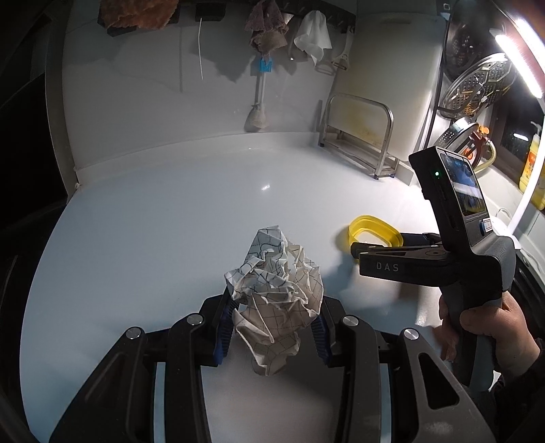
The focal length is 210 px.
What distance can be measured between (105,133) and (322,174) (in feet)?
1.60

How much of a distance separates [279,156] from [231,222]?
267 mm

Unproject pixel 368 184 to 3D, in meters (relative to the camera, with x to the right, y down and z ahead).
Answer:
(0.199, -0.090, 0.393)

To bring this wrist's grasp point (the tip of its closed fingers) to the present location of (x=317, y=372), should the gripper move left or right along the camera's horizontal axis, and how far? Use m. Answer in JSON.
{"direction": "right", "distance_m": 0.035}

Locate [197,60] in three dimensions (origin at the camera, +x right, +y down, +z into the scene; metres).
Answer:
(-0.161, -0.356, 0.315)

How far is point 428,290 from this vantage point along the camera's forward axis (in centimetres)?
19.3

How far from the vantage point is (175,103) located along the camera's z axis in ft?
1.17

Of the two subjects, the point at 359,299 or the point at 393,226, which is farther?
the point at 393,226

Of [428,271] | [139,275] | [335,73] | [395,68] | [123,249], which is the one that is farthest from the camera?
[335,73]

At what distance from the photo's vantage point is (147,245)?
0.725ft

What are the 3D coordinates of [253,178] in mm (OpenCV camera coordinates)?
(-35, -90, 368)

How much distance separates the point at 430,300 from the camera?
18.3cm

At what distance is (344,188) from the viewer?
36.8cm

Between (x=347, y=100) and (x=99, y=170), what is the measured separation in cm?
61.9

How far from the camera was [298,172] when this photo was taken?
0.40 m

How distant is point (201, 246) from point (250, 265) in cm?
14.8

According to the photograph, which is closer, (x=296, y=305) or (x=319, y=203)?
(x=296, y=305)

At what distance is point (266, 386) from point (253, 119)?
0.50 m

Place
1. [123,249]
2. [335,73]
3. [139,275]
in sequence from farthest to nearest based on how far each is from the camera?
[335,73] > [123,249] > [139,275]

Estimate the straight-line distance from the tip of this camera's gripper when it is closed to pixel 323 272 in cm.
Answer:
10.0

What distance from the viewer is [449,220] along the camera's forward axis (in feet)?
0.36

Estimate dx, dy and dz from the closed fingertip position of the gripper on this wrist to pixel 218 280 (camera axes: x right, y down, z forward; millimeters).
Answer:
(-52, 16, 65)

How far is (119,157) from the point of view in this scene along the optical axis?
14.06 inches

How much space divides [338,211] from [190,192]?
23.6 cm

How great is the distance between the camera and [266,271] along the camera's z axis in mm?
99

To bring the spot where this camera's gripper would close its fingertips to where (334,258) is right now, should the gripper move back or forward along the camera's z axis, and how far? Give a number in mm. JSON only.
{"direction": "forward", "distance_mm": 100}
